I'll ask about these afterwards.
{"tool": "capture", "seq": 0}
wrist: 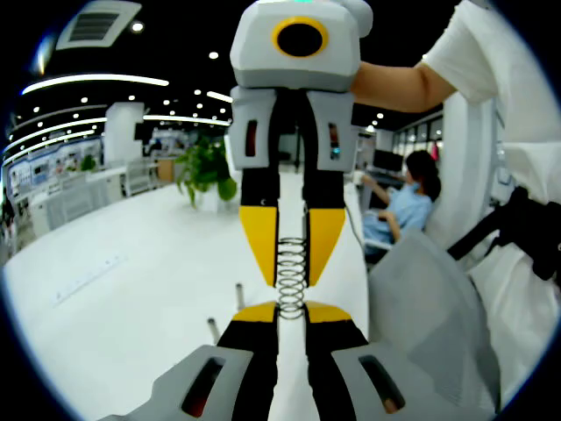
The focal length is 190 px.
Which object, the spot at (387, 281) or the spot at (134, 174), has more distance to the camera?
the spot at (134, 174)
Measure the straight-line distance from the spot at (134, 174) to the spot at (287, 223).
281.2 cm
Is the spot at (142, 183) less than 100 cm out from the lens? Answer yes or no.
no
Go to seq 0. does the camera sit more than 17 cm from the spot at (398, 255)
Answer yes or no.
yes
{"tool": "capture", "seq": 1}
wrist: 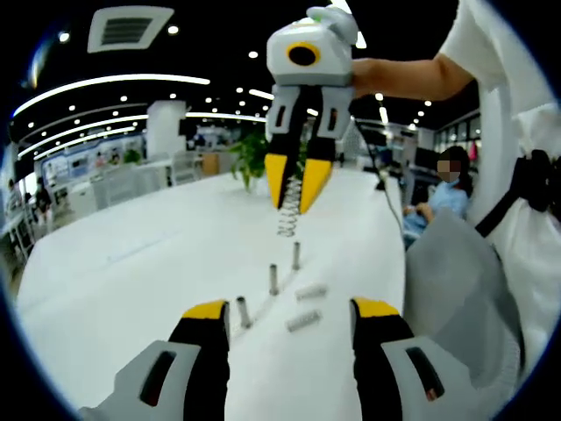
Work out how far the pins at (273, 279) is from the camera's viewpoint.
27.6 cm
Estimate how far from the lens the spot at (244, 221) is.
55.5 cm
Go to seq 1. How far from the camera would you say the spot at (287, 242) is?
44.8 cm
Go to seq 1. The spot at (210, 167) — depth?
383.2 cm
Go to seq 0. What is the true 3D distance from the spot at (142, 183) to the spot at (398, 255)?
313.6 cm
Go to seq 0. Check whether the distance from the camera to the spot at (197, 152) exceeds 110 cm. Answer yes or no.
no
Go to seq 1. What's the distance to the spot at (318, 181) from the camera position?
14.8 cm
